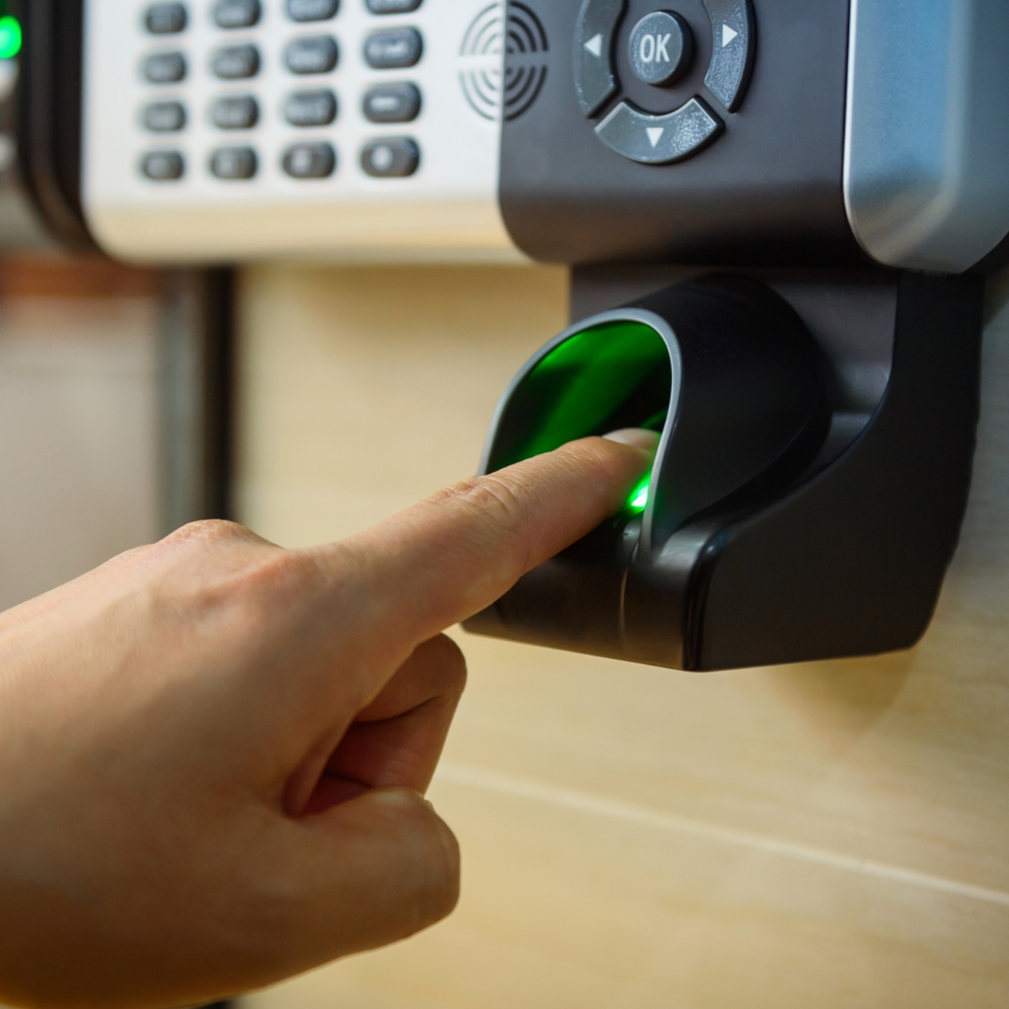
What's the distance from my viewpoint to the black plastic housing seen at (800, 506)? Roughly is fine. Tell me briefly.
Roughly 11 inches.
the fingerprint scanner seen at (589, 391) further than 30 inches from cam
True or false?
false
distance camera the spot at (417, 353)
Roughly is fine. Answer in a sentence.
I'd say 16 inches.
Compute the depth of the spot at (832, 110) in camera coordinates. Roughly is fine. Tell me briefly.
10 inches.
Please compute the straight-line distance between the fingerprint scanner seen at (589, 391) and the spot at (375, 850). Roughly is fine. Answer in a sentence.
I'd say 4 inches.
